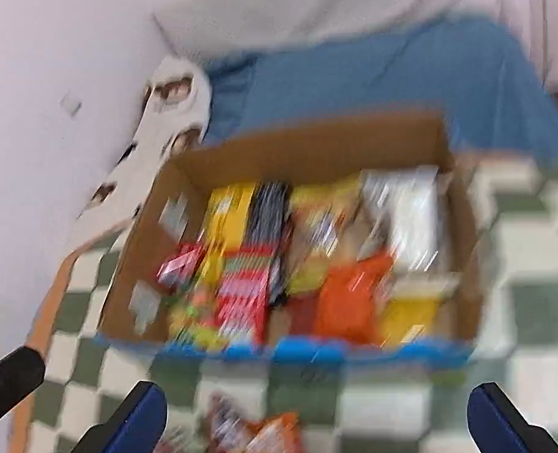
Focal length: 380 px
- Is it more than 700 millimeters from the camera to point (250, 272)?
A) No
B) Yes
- A)
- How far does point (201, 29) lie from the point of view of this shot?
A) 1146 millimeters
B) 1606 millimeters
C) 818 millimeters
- B)
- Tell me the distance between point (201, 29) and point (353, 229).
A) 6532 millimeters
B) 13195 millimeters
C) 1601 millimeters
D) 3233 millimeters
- C)
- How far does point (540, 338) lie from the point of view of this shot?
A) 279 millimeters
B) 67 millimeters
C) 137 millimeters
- A)
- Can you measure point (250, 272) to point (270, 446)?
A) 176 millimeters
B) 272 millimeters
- A)
